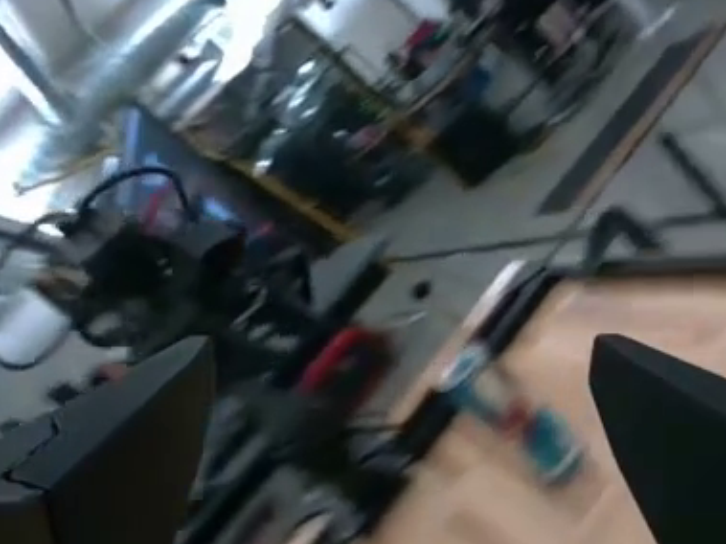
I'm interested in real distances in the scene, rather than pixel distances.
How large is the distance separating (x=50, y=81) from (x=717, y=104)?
4.099 metres

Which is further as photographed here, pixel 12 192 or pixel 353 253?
pixel 12 192

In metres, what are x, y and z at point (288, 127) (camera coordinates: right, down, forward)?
(-0.612, -1.185, 5.039)

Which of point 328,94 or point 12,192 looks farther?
point 328,94

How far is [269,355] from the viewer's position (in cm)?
48.8

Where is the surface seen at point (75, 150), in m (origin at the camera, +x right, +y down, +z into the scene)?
(-2.078, -0.880, 4.406)

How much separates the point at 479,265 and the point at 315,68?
7.390ft

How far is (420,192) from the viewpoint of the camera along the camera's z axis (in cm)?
519.7

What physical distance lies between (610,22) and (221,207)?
4.290m

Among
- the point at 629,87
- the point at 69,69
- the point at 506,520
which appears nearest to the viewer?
the point at 506,520

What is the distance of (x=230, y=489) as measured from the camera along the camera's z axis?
1134 millimetres

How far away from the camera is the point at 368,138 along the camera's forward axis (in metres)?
5.026

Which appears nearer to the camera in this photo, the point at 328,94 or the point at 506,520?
the point at 506,520

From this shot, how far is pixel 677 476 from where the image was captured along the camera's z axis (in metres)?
0.085

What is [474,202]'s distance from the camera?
4.818m

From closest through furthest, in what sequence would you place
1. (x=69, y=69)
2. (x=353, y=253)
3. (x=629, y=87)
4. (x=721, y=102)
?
(x=353, y=253) < (x=721, y=102) < (x=629, y=87) < (x=69, y=69)

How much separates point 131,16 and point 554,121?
3.267 m

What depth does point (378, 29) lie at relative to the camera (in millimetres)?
4777

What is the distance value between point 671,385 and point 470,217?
15.227ft

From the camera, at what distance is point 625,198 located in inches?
118.67

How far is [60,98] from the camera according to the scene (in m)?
4.338

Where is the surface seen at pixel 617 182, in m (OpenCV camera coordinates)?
(1.311, -0.459, 3.194)

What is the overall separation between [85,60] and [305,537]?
446.6 cm
